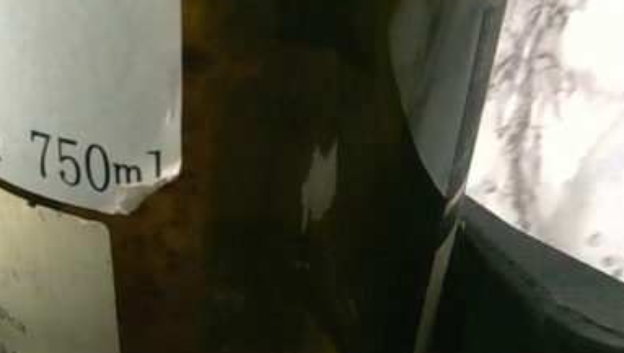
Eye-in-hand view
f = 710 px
What depth does the camera see the surface at (419, 78) at? No need to be exact.
approx. 0.07 m

distance camera the surface at (440, 142)
No need to be exact.
approx. 0.08 m

Estimate the distance that separates the surface at (92, 244) and the surface at (357, 111). No need to be exact.
approx. 0.03 m

